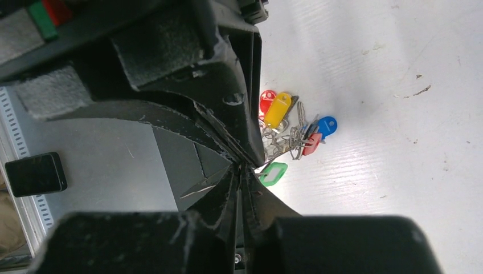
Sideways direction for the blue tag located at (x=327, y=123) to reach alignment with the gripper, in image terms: left.
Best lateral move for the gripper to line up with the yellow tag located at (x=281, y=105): right.
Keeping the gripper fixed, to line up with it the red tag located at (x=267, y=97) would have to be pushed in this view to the left.
